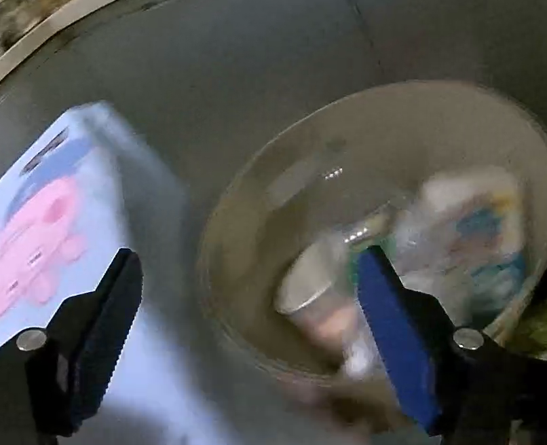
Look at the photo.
Input: What is the depth value of point (546,14) (centimetres)?
Output: 28.4cm
Input: How do the blue-and-white package near (482,232) and point (446,88) compare, which is closer to the camera?
Output: The blue-and-white package near (482,232)
Input: Between point (196,24) and point (288,246), which is further from where the shot was taken?
Output: Point (196,24)
Input: Checking: how far is point (176,54) from my camera right now (centimetres)?
Output: 65.0cm
Input: I'd like the distance from the camera to point (418,303). Report lengths in centimetres.
Output: 9.7cm
Input: Tell me if point (67,233) is nearer to the camera than 17cm. Write 1 for yes and 0 for no.
Output: 0
